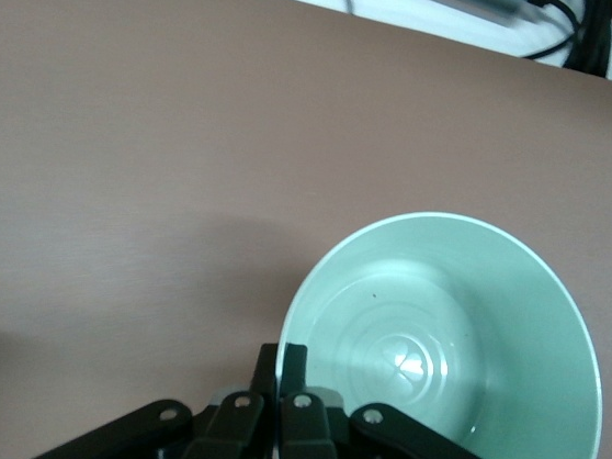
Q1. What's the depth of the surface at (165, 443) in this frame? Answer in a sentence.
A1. From the viewpoint of this photo, the surface at (165, 443) is 10.5 cm away.

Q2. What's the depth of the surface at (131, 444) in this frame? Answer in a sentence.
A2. From the viewpoint of this photo, the surface at (131, 444) is 9.9 cm away.

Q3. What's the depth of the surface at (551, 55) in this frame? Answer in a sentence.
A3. From the viewpoint of this photo, the surface at (551, 55) is 34.7 cm away.

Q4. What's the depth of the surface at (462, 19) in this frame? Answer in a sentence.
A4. From the viewpoint of this photo, the surface at (462, 19) is 34.0 cm away.

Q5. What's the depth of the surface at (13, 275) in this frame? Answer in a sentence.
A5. From the viewpoint of this photo, the surface at (13, 275) is 23.7 cm away.

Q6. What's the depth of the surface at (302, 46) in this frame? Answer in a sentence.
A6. From the viewpoint of this photo, the surface at (302, 46) is 27.8 cm away.

